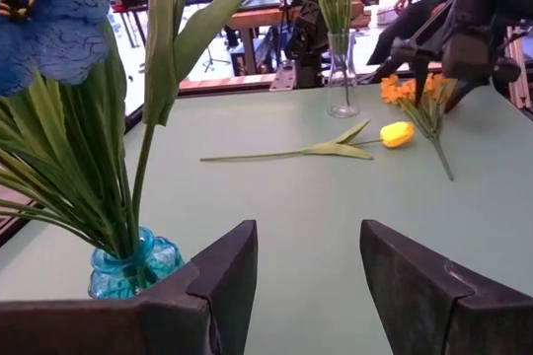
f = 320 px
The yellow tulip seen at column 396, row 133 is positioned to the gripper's right.
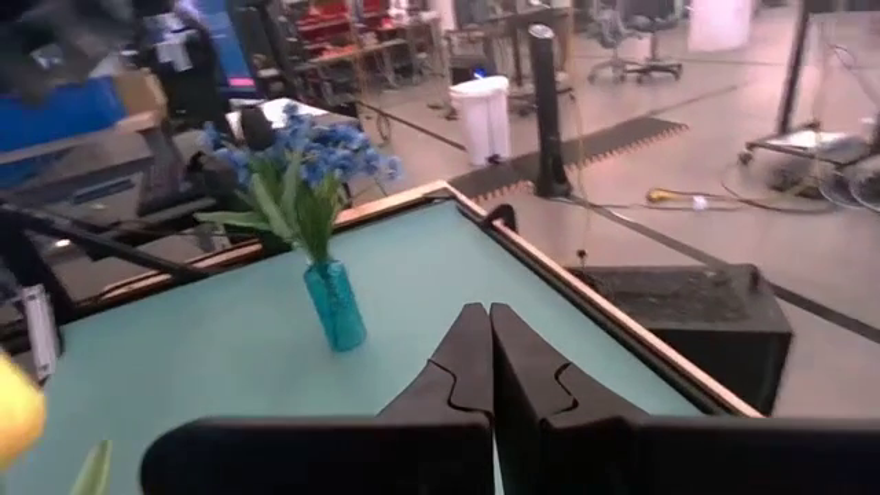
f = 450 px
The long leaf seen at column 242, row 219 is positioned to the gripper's left.
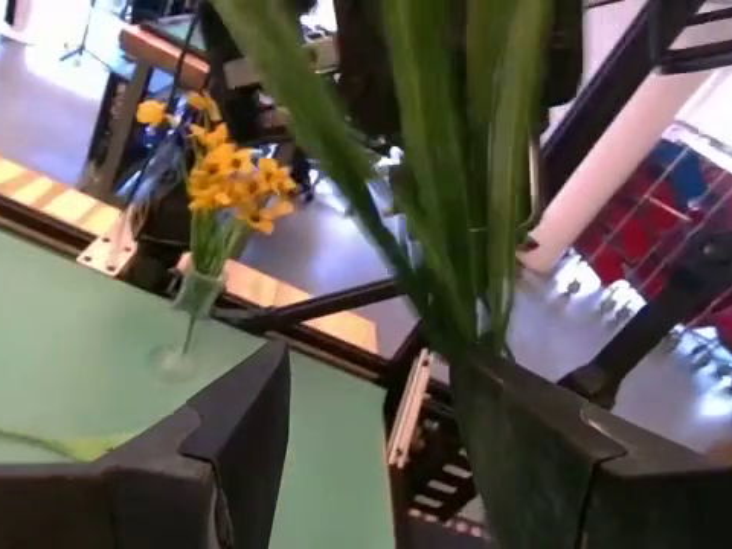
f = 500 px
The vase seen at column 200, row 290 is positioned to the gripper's left.
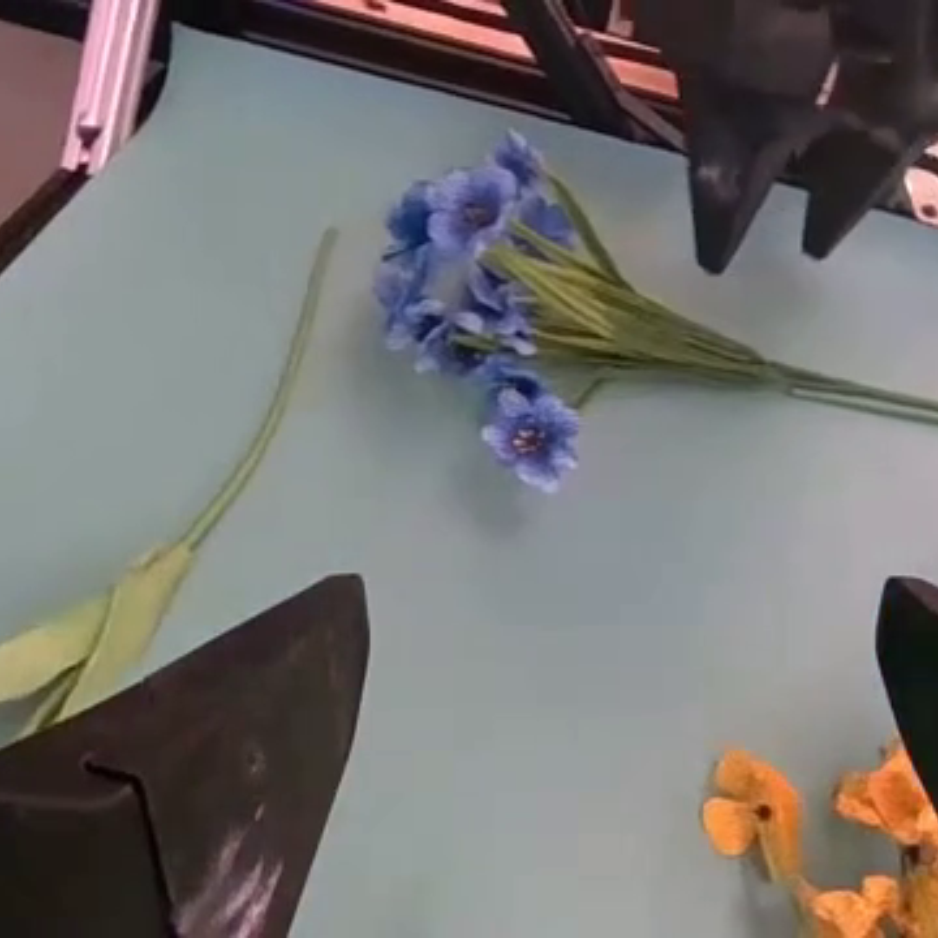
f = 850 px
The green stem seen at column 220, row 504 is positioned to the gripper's left.
